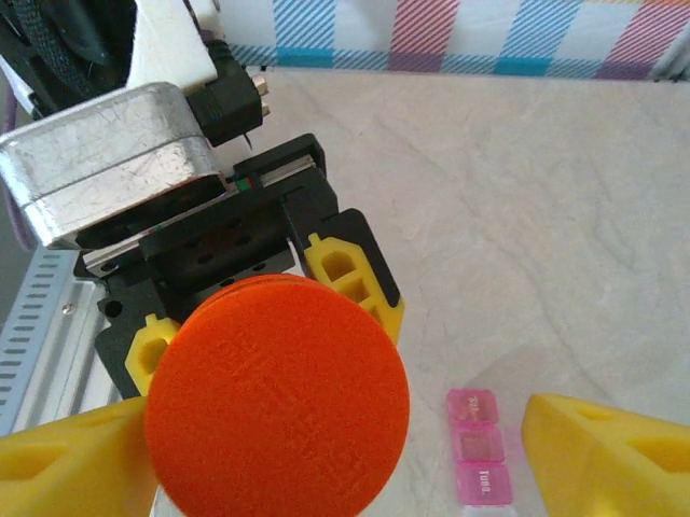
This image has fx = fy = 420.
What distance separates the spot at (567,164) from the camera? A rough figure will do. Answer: 53 cm, roughly.
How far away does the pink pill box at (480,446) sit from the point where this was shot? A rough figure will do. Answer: 33 cm.
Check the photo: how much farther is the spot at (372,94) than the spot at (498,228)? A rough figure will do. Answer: Close to 11 cm.
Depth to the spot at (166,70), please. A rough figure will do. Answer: The depth is 10 cm.
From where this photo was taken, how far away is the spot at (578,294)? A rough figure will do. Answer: Somewhere near 43 cm.
